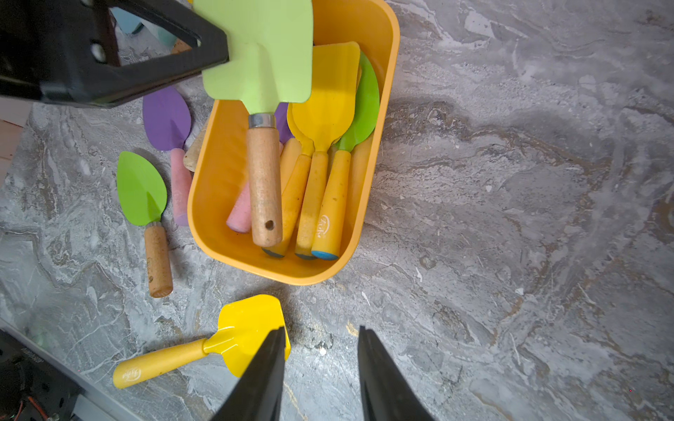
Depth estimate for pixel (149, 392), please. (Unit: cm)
27.9 cm
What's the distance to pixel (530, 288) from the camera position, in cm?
20.2 cm
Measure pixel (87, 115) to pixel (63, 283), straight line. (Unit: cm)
24.7 cm
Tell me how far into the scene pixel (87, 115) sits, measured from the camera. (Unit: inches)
15.1 in
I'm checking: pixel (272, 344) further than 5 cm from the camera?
Yes
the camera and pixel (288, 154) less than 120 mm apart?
No
